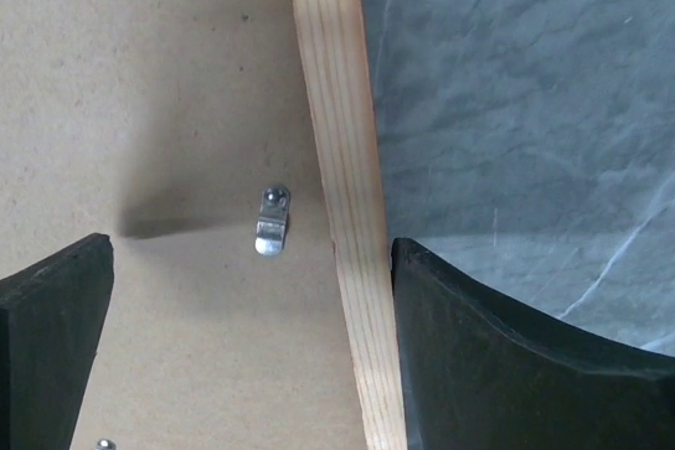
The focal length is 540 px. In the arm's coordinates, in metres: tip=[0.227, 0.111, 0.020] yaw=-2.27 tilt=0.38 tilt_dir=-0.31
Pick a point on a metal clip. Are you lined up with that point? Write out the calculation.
Metal clip: at (273, 222)
Where the gripper would land: (256, 226)
Error right in the picture: about 0.005 m
Error up in the picture: about 0.002 m
Picture right, in the arm's axes = (cos(yaw), sin(yaw)) = (cos(-2.27), sin(-2.27)) = (-0.644, -0.765)
Picture up, in the arm's axes = (-sin(yaw), cos(yaw)) = (0.765, -0.644)
Move = error right * picture right + error up * picture up = 0.005 * (-0.644, -0.765) + 0.002 * (0.765, -0.644) = (-0.002, -0.005) m
Goal = tip + move = (0.227, 0.111) + (-0.002, -0.005) = (0.225, 0.106) m
Distance to move = sqrt((-0.002)^2 + (-0.005)^2) = 0.005 m
Lined up (within 0.02 m)? 0.005 < 0.02, so yes
